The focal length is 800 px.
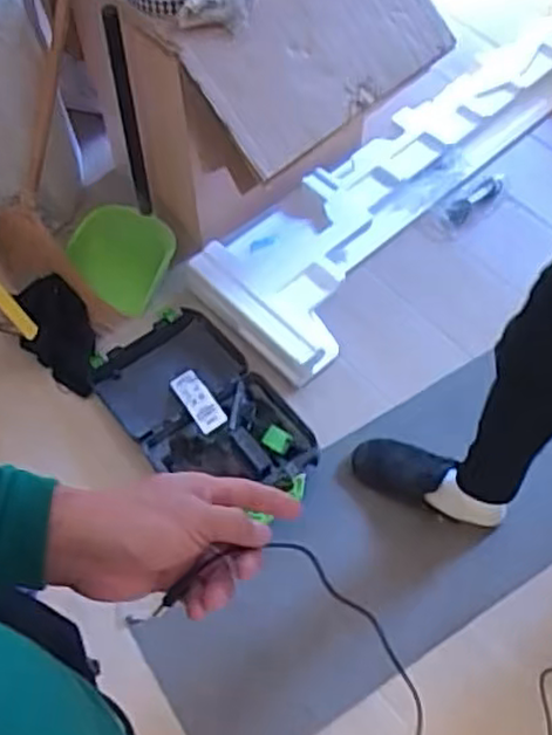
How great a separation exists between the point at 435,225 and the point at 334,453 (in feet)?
2.139

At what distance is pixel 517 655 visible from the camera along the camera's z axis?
138.5cm

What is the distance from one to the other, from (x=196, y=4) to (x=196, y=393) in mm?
697

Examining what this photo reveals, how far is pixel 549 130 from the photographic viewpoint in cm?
194.3

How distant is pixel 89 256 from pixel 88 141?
300 millimetres

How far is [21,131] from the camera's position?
5.195 feet

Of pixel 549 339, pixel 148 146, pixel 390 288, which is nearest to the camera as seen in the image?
pixel 549 339

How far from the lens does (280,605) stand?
1392mm

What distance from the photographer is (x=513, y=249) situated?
1.853 meters

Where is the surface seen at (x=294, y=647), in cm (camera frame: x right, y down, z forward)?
(3.1, 47.3, 137.2)

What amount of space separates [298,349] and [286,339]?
0.100ft

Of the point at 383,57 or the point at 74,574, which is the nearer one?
the point at 74,574

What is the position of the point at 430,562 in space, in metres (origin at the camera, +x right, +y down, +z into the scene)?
(0.283, 0.357, 1.492)

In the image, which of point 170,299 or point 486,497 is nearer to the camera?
point 486,497

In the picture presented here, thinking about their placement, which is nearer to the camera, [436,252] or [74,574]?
[74,574]

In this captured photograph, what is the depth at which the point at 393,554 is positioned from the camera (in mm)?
1505

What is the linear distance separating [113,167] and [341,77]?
28.93 inches

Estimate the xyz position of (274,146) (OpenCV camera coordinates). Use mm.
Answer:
(-2, -385, 1386)

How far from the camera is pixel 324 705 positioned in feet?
4.383

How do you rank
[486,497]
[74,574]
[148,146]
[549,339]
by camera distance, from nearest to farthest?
1. [74,574]
2. [549,339]
3. [486,497]
4. [148,146]

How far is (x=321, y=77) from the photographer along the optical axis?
140.6 centimetres

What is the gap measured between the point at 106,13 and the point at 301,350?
713 millimetres

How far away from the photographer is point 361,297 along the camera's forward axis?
1.778 m
